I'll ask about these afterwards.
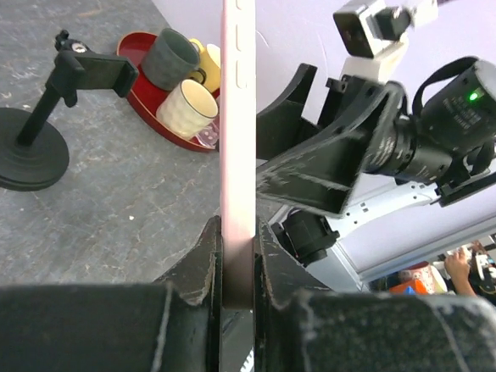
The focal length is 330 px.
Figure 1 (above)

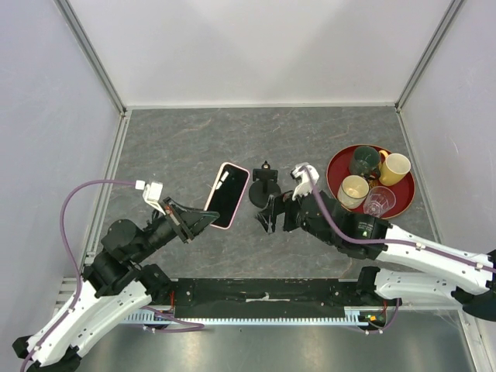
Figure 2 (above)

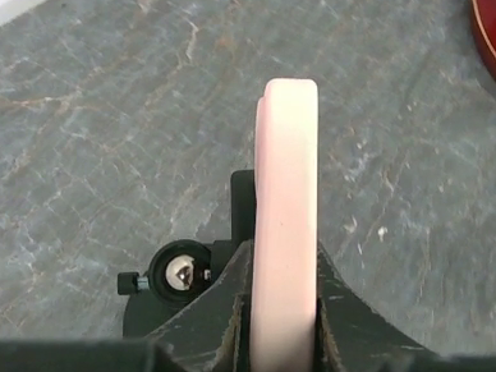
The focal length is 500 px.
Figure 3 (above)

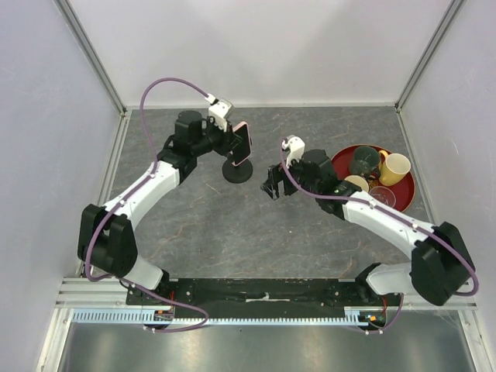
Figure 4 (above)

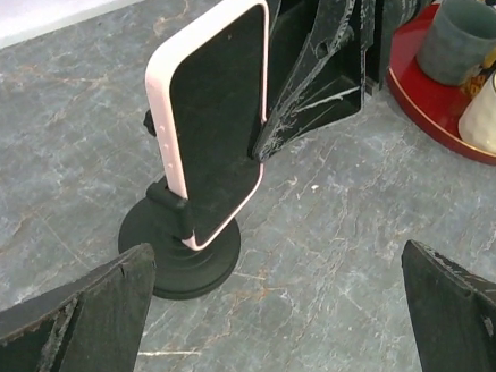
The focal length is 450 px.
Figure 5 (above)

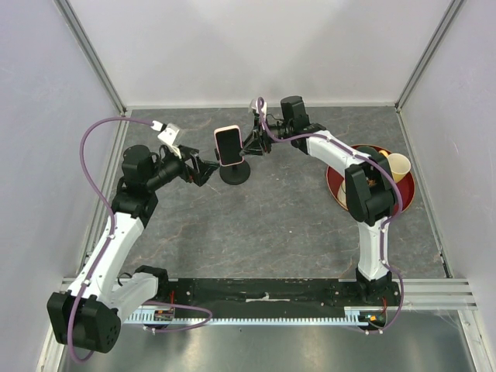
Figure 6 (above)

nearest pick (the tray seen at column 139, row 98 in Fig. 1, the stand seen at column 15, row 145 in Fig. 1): stand
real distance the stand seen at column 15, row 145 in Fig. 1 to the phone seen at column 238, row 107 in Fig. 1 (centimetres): 37.3
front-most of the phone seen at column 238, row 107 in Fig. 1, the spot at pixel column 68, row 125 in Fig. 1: phone seen at column 238, row 107 in Fig. 1
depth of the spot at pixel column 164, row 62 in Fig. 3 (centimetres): 43.6
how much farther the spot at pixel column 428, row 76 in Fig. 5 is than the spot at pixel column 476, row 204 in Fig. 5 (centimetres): 10.0
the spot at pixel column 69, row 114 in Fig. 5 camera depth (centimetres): 49.2
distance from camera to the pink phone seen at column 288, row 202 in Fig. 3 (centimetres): 10.2
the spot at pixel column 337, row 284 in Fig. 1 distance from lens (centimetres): 79.7
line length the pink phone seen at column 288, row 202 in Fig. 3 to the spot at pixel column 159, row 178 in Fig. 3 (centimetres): 30.3
